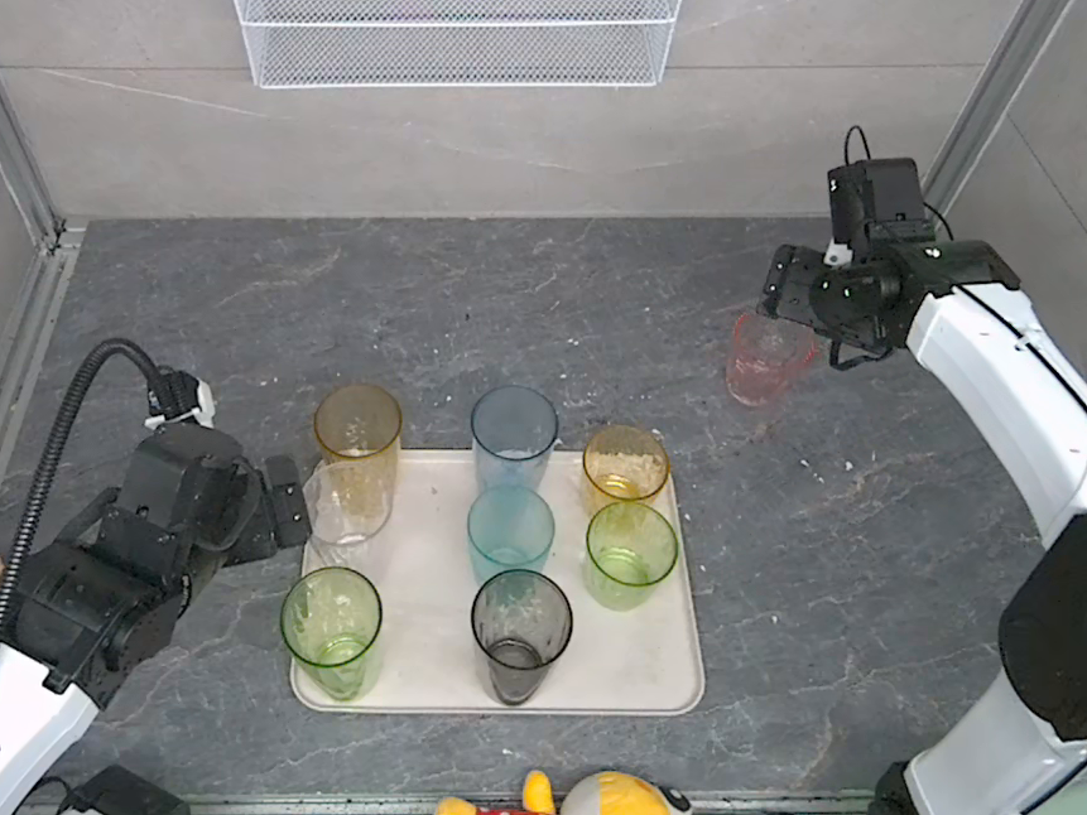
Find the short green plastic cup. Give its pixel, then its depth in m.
(628, 545), 0.919 m
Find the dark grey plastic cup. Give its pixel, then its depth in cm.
(523, 622), 71.9 cm
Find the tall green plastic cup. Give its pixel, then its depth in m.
(331, 632), 0.851 m
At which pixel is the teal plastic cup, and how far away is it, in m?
(508, 526), 0.917 m
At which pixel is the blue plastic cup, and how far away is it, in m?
(516, 423), 0.903 m
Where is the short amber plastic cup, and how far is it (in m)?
(623, 466), 0.971 m
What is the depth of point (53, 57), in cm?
108.1
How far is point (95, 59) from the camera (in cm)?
108.2
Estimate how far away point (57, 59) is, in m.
1.08
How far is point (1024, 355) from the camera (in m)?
0.55
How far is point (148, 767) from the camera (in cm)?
80.9
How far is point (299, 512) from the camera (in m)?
0.69
